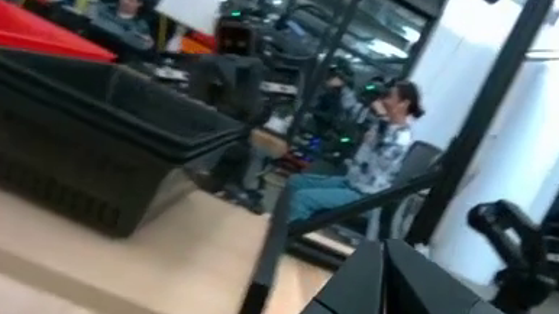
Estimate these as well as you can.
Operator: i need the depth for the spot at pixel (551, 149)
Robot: Somewhere near 4.099 m.
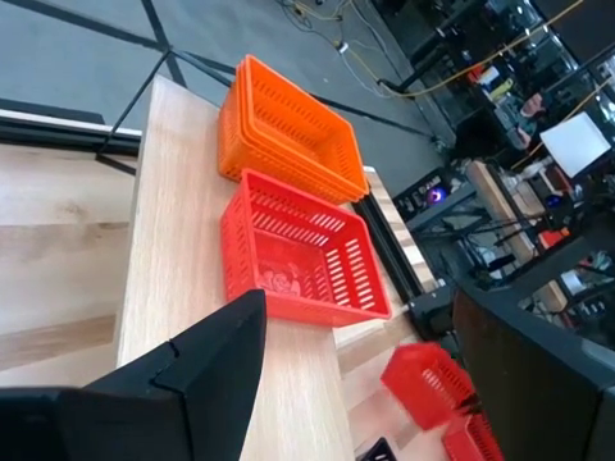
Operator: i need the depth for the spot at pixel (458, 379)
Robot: Somewhere near 0.611 m.
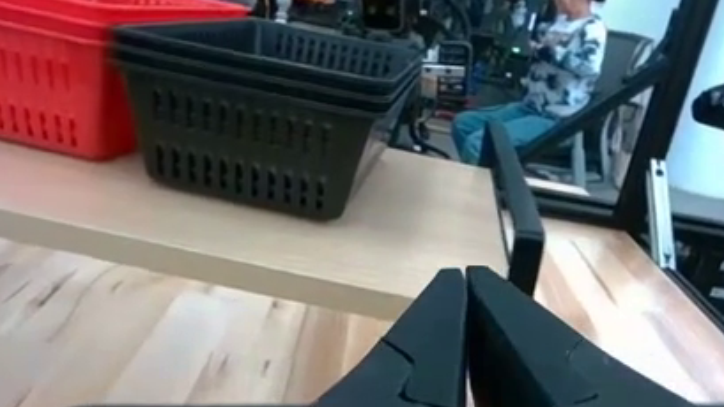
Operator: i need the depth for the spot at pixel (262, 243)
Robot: Somewhere near 0.216 m.
